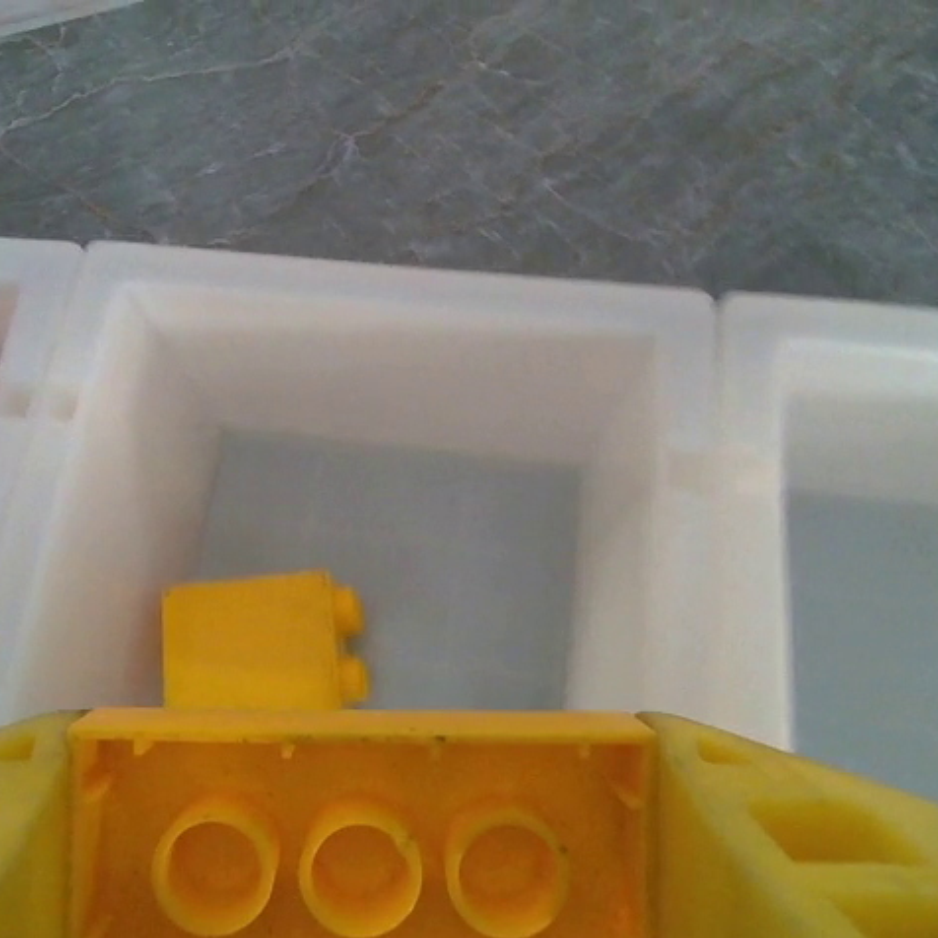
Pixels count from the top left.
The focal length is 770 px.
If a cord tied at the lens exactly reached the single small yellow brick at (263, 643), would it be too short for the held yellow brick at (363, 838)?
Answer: no
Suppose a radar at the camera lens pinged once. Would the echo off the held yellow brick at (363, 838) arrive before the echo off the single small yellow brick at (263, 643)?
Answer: yes
